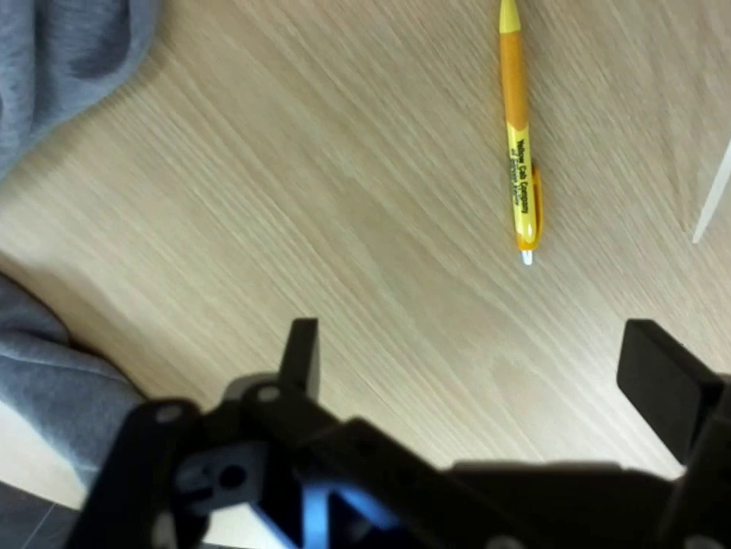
does the whole pen at (518, 137) sit further than 0.2 m away from the lens
yes
Find the distance between the point at (468, 33) and the camera. No need to be exact.
about 0.26 m
please estimate depth for the point at (378, 72)
No need to be exact.
about 0.28 m
